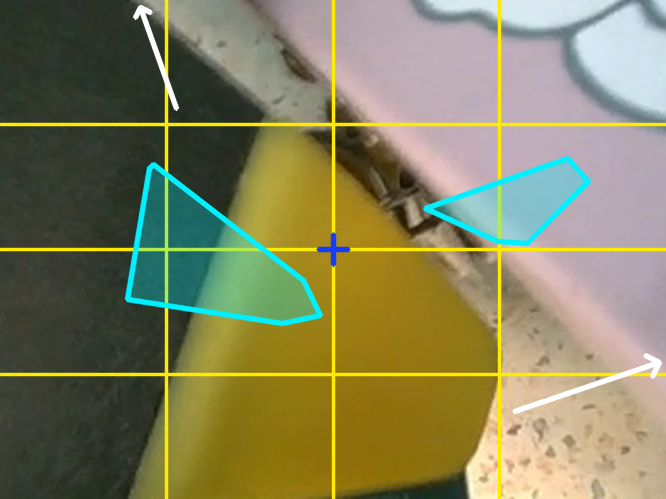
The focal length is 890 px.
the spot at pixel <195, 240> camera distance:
7.2 cm.
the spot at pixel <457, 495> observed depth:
9.3 cm.
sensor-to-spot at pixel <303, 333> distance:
7.5 cm.
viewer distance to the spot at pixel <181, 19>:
24.5 cm.
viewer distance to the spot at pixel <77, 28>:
7.2 cm.
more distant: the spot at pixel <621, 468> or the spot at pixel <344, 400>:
The spot at pixel <621, 468>.
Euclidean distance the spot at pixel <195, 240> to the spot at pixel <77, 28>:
2.0 cm.
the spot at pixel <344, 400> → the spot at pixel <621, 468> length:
9.2 cm.
